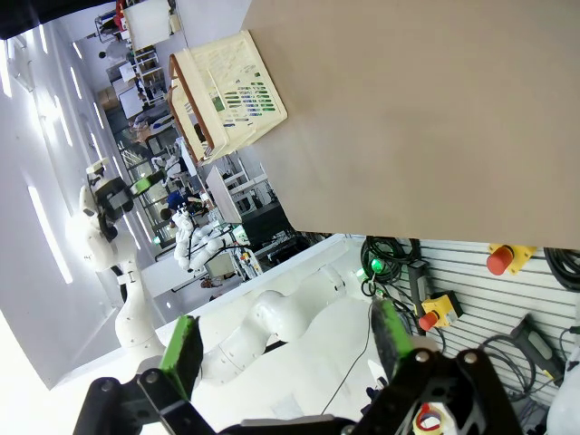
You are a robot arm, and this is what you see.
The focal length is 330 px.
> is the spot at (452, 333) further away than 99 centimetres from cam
no
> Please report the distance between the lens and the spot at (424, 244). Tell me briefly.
The z-distance from the camera to the spot at (424, 244) is 75.4 centimetres.
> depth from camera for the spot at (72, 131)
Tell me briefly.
The z-distance from the camera to the spot at (72, 131) is 451.1 centimetres.
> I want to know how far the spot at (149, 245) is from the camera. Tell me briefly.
In this image, the depth of the spot at (149, 245) is roughly 587.0 centimetres.
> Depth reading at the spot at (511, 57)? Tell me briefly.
Along the camera's viewing axis, the spot at (511, 57) is 25.0 centimetres out.
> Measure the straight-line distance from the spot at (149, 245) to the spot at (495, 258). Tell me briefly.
Between the spot at (149, 245) and the spot at (495, 258), the distance is 624.5 centimetres.
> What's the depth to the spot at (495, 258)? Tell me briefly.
The spot at (495, 258) is at a depth of 44.3 centimetres.
